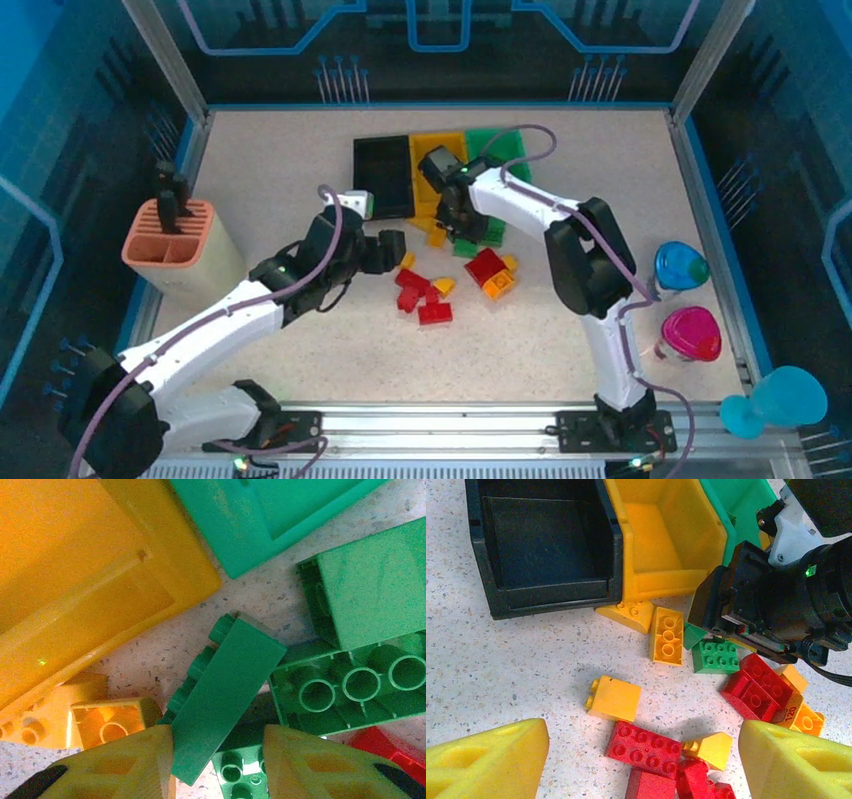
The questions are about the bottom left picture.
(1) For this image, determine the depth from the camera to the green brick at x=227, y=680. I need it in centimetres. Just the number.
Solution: 8.9
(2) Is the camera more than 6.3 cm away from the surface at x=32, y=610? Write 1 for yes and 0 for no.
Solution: 1
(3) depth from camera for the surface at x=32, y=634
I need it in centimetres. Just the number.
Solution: 7.8
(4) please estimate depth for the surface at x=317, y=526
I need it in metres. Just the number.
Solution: 0.074
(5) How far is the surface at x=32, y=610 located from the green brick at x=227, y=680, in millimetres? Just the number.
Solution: 100
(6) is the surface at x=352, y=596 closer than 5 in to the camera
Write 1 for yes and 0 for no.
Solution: 1
